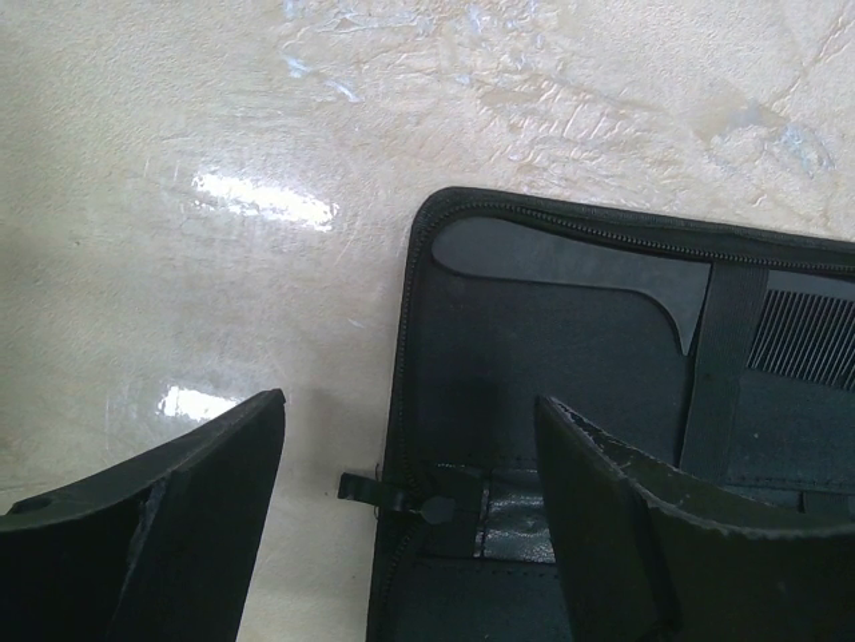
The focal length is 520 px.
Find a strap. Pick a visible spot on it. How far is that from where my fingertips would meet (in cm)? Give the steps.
Where the fingertips would meet: pixel (407, 411), depth ~ 14.8 cm
Strap: pixel (738, 286), depth ~ 17.2 cm
Ahead = object depth - fingertip depth = 17.2 - 14.8 = 2.4 cm
Right of the fingertips ~ 10.9 cm
Down from the fingertips ~ -3.7 cm
Straight-line distance = sqrt(ahead**2 + right**2 + down**2) = sqrt(2.4**2 + 10.9**2 + (-3.7)**2) = 11.8 cm
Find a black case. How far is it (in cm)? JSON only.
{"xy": [699, 340], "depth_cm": 17.4}
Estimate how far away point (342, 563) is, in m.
0.178
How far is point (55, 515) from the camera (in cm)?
6.8
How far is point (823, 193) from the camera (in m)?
0.182
